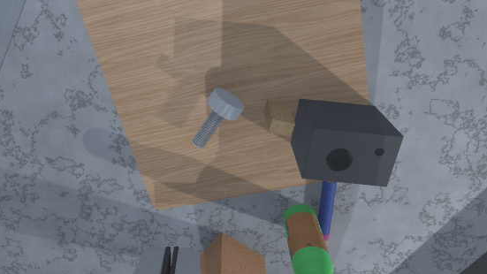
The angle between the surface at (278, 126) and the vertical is 89°.
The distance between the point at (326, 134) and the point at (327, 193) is 12.7 cm.
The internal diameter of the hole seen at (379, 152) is 0.9 cm.
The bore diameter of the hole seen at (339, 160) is 2.6 cm.
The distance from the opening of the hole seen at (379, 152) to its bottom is 0.4 cm.
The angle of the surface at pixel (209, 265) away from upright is 0°.
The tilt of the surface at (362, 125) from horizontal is 90°.
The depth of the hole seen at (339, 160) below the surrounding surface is 2.0 cm.
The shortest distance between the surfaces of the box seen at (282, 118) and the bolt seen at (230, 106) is 2.5 cm.
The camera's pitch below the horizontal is 63°.
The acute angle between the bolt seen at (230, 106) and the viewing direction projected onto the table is 38°.
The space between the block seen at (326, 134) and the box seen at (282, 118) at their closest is 1.2 cm.
